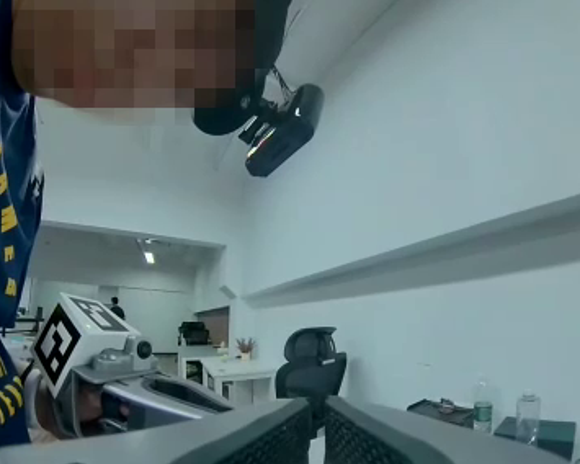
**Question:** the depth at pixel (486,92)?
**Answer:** Around 0.71 m.

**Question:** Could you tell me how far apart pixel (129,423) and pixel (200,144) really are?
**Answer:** approx 3.17 m

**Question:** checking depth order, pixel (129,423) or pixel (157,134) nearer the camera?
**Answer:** That's pixel (129,423).

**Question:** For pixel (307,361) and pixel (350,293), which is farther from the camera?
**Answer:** That would be pixel (350,293).

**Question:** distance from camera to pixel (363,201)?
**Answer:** Maybe 1.22 m.

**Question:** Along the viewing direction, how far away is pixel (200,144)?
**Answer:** The depth is 2.91 m.

